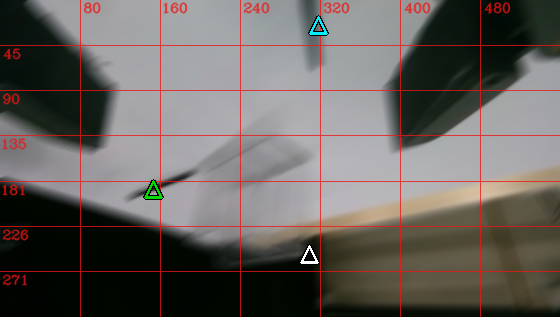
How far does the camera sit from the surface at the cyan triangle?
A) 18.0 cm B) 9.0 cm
A
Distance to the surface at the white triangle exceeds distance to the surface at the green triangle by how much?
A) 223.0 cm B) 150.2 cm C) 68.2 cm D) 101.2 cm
D
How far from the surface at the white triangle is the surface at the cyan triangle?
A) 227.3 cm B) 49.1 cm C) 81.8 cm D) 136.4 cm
D
